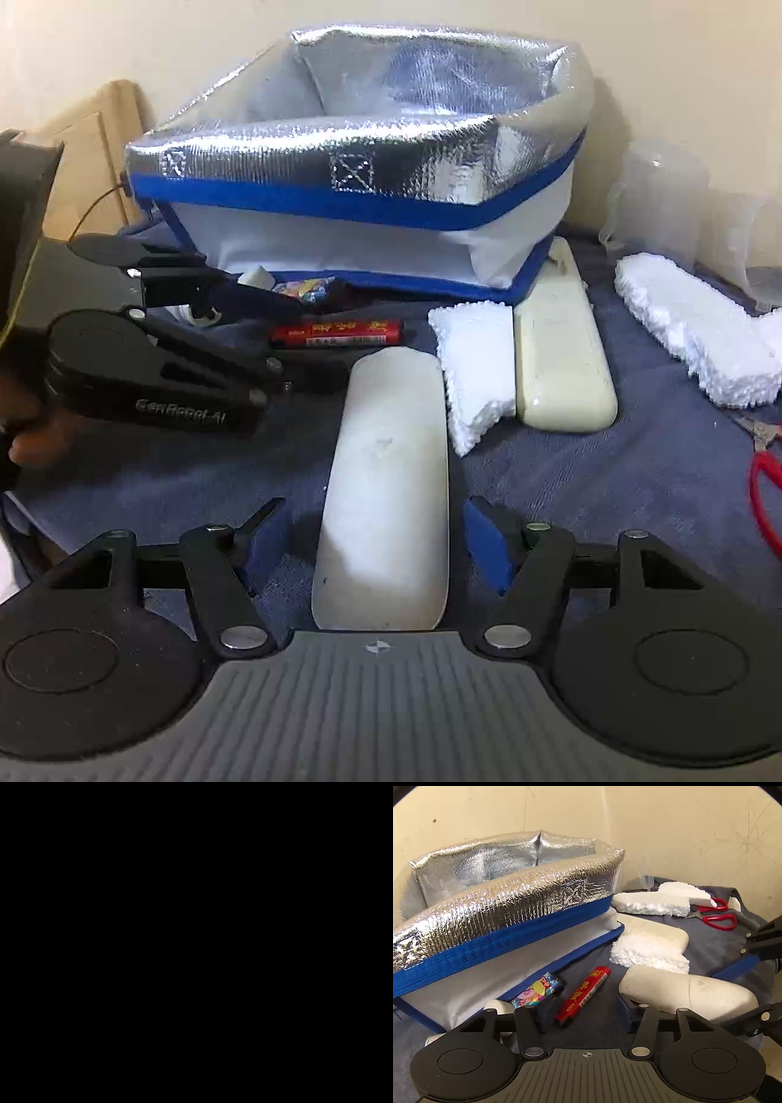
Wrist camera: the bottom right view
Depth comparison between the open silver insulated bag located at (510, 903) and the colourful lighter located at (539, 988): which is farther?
The colourful lighter
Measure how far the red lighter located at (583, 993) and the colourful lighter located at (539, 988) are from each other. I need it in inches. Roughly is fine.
2 inches
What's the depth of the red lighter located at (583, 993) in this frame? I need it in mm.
180 millimeters
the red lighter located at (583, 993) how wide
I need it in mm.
16 millimeters
